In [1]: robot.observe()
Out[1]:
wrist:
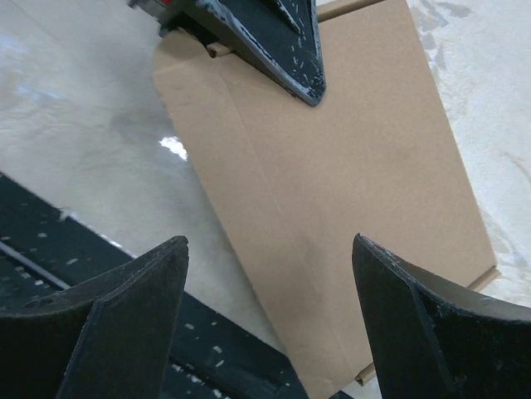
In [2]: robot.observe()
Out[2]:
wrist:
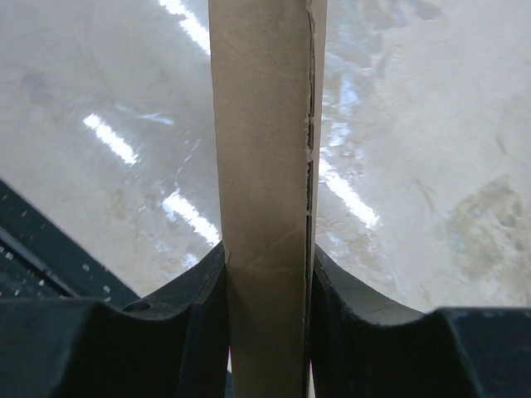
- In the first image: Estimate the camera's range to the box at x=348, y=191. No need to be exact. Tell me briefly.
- 19 centimeters from the camera.
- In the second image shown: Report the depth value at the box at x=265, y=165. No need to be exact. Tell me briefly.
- It's about 10 centimeters away.
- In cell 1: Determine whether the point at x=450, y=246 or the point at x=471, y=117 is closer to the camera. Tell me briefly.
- The point at x=450, y=246, it seems.
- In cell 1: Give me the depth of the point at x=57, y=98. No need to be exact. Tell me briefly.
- 22 centimeters from the camera.
